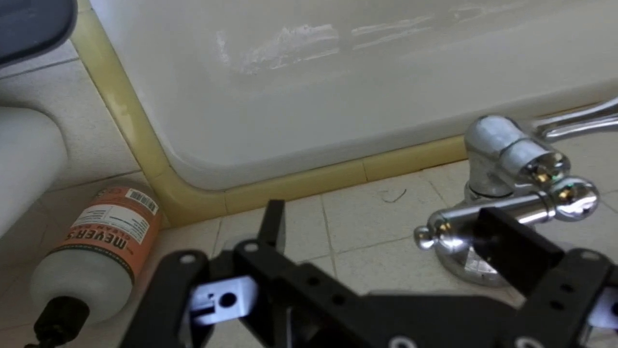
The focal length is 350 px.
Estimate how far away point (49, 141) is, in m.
0.294
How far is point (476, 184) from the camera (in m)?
0.226
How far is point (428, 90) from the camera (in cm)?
40.3
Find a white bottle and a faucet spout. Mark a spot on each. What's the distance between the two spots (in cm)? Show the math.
White bottle: pixel (84, 274), depth ≈ 25.3 cm
Faucet spout: pixel (595, 120), depth ≈ 20.9 cm
Difference in the image plane ≈ 34.5 cm
Depth difference = 25.3 - 20.9 = 4.4 cm
Straight-line distance = sqrt(difference in the image plane^2 + depth difference^2) = sqrt(34.5^2 + 4.4^2) = 34.8 cm
